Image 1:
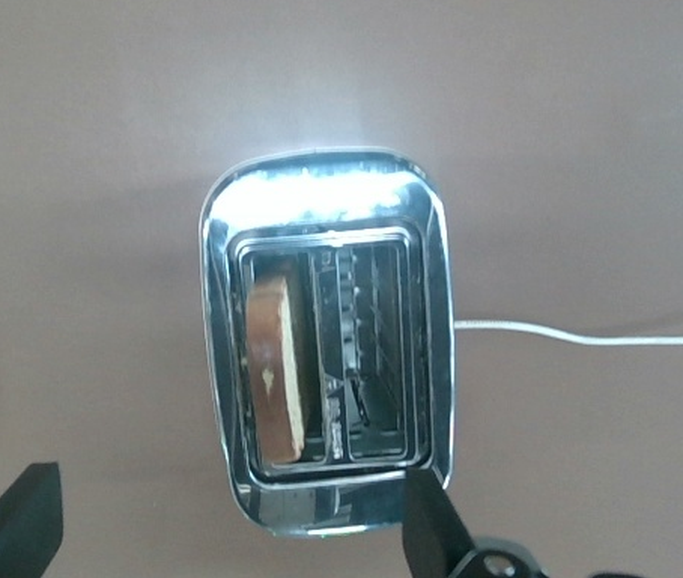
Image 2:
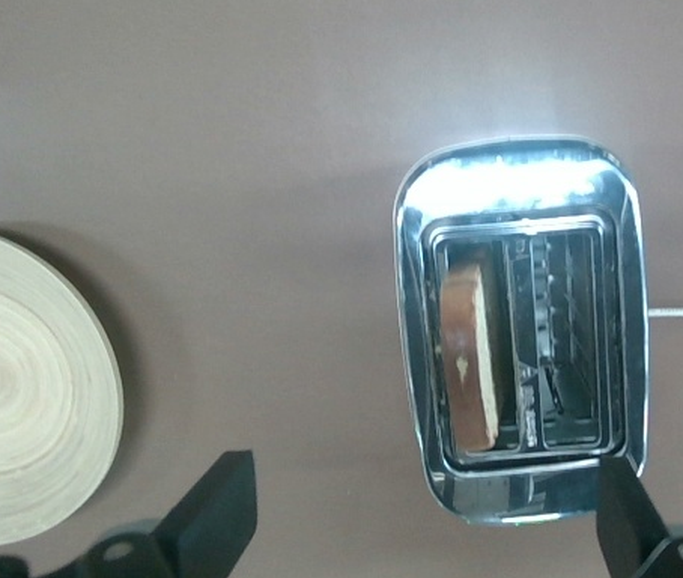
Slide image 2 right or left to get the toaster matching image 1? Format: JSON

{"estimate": "left"}

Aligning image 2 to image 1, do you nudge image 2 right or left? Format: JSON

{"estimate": "left"}

